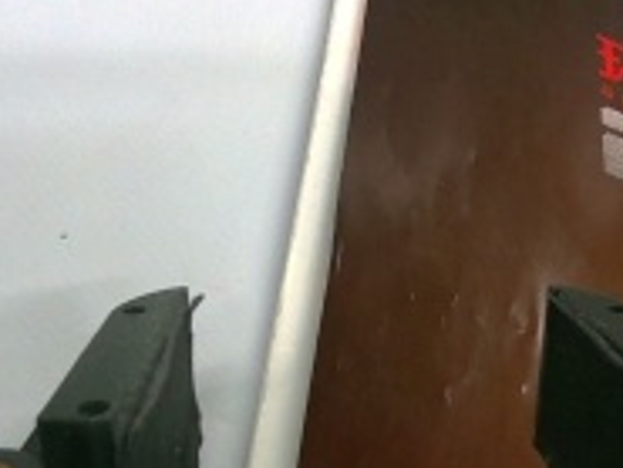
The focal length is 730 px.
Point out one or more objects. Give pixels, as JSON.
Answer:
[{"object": "cover", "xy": [533, 297]}]

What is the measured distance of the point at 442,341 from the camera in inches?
5.32

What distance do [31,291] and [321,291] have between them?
0.050 metres

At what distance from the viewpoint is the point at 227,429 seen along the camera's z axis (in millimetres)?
117

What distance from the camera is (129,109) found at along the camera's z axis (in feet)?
0.466

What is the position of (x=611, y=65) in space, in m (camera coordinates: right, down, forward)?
(0.080, -0.045, 0.199)

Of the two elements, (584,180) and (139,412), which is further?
(584,180)

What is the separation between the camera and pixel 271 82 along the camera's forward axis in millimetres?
159

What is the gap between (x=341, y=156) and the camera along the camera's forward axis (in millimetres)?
154

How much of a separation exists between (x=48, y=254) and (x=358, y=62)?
0.081 m

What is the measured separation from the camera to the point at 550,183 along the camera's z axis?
0.547ft

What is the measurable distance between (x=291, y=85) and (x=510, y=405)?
0.080 meters

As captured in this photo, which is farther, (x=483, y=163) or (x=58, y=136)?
(x=483, y=163)

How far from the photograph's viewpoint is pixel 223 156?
0.145 meters

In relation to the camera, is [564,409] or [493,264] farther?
[493,264]

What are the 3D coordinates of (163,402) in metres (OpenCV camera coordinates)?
(-0.016, 0.018, 0.076)

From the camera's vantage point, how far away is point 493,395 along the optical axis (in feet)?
0.437

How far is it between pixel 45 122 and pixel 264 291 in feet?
0.164
